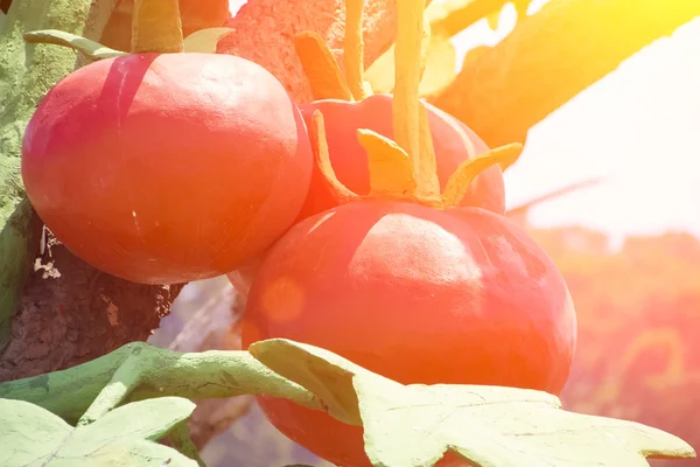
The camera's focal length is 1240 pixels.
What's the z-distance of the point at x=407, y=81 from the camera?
2.08 metres

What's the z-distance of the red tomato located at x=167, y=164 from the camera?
1.89 metres

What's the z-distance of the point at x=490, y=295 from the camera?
1.89 metres

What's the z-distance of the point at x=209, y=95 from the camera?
1.92 metres

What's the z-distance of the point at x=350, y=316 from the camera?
1.84 metres

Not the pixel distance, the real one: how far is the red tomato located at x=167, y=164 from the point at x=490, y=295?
0.53 metres

